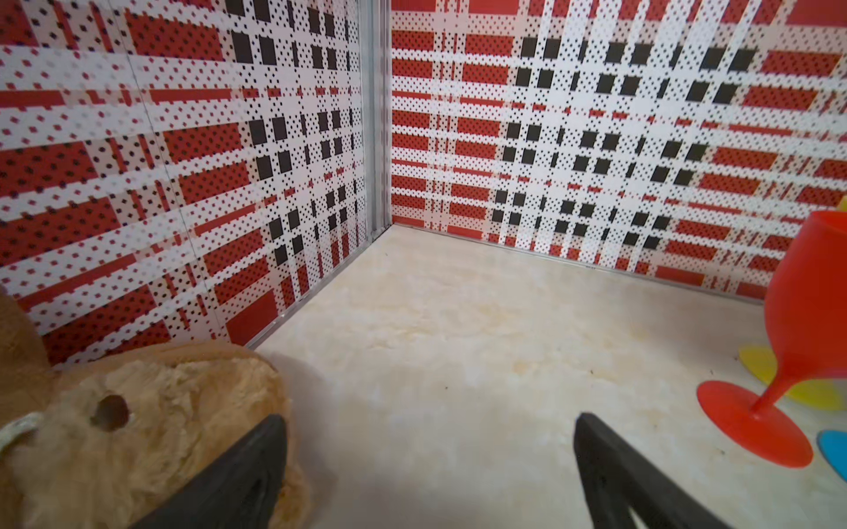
Tell me how much farther the gripper must advance to line up with the red goblet. In centimeters, please. Return JSON. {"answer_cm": 12.3}
Is the red goblet to the gripper's left or to its right? Return JSON. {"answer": "right"}
